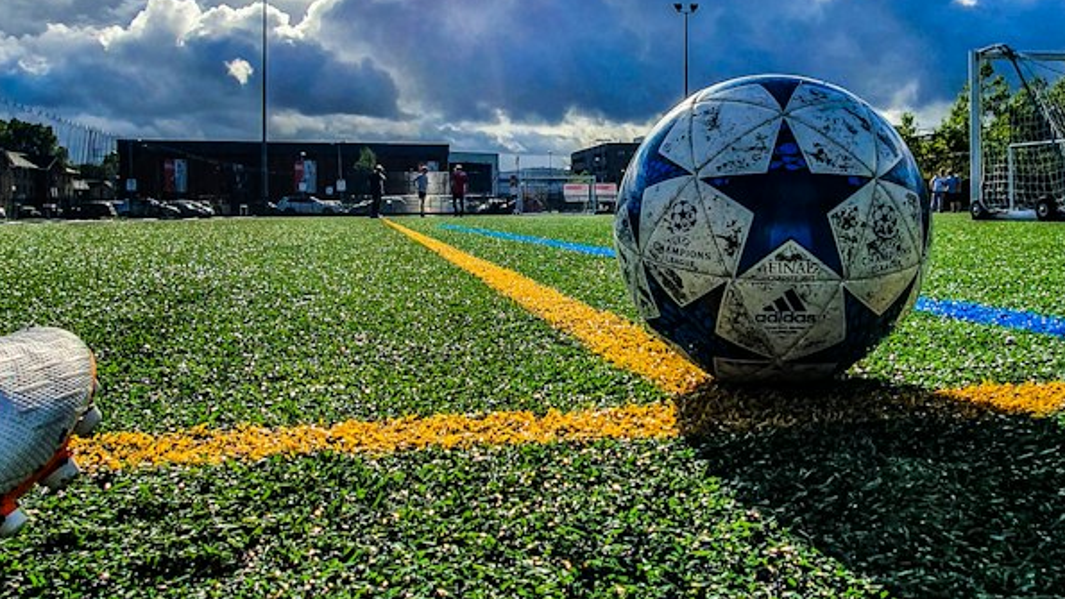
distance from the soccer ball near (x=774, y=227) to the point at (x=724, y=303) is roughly 0.06 m
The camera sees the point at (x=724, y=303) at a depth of 0.91 m.
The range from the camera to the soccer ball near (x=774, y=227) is 0.90 m.
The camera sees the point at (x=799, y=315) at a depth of 0.91 m.
